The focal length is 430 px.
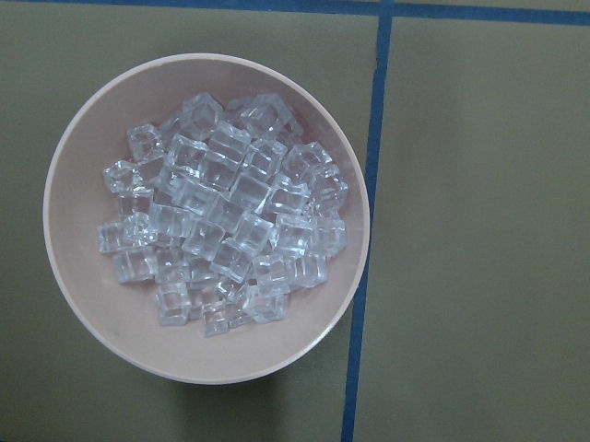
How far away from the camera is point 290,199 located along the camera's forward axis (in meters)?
0.29

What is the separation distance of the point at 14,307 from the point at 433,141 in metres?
0.39

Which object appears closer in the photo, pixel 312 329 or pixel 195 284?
pixel 312 329

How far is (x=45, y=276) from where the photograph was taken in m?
0.37

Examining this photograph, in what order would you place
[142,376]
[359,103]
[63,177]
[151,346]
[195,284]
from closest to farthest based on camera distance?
[63,177], [151,346], [195,284], [359,103], [142,376]

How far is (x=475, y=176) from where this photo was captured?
337 mm

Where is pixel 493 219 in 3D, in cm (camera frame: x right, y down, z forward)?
(15.7, 0.0, 33.9)

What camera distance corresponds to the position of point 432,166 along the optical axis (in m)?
0.34

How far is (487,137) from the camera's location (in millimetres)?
333

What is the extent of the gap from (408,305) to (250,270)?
0.14 m

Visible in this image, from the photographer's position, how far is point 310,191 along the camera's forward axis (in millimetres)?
296

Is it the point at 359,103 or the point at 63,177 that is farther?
the point at 359,103

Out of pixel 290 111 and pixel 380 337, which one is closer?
pixel 290 111

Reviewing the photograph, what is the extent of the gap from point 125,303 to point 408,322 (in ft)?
0.73

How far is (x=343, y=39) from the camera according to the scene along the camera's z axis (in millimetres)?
333

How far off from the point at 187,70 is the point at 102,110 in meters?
0.06

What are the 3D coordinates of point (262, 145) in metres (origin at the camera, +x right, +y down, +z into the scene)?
(-0.023, -0.051, 0.291)

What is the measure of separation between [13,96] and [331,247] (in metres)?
0.30

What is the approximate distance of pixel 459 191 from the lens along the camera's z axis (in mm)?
339

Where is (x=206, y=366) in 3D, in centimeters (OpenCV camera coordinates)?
(-6.0, 9.7, 28.3)

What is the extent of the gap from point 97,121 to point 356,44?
0.20m

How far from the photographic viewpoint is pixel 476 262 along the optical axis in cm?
34.4

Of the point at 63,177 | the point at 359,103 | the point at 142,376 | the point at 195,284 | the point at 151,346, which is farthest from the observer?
the point at 142,376
